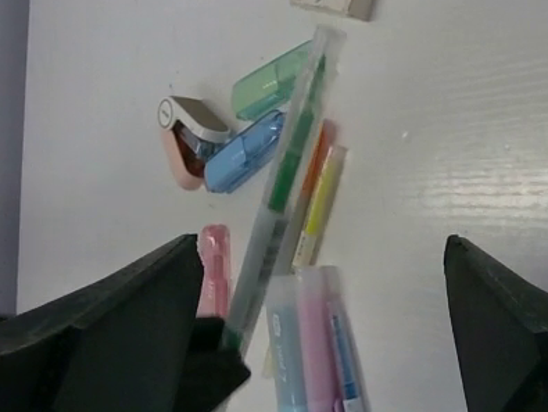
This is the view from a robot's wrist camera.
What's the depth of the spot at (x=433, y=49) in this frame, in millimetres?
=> Close to 259 millimetres.
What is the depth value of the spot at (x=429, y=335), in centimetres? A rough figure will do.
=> It's 26 centimetres away.
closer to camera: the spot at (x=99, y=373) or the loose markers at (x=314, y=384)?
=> Should be the spot at (x=99, y=373).
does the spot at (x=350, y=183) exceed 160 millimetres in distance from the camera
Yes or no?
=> Yes.
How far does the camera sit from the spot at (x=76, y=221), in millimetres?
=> Close to 595 millimetres.
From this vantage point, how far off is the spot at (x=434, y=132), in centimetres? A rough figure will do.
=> Depth: 26 centimetres.
